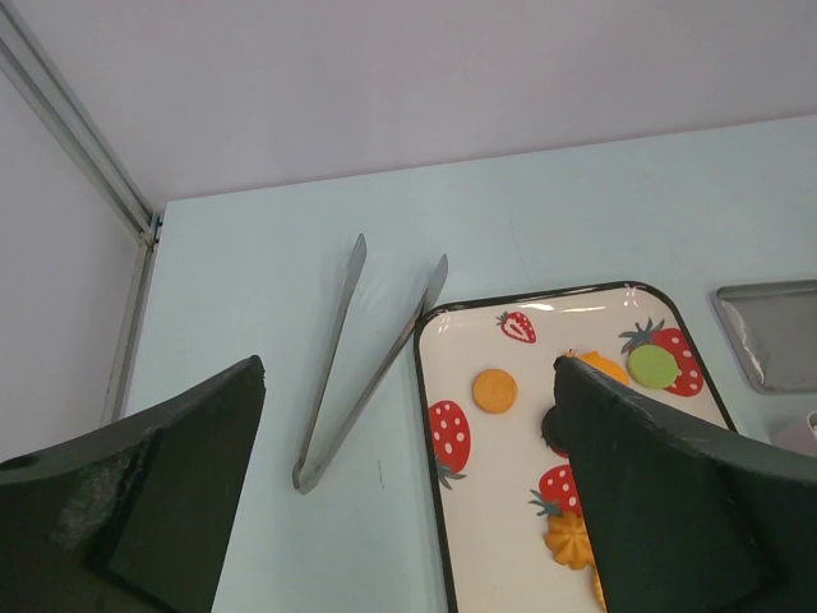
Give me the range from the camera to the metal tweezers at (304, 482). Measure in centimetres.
It's roughly 44.0 centimetres from the lens.
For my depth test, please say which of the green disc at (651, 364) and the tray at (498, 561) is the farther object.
It's the green disc.
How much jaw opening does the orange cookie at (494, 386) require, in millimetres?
I'd estimate 40 millimetres.
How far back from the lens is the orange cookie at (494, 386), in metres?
0.470 metres or so.
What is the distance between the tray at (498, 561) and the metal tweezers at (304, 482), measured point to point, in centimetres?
approx 17.7 centimetres
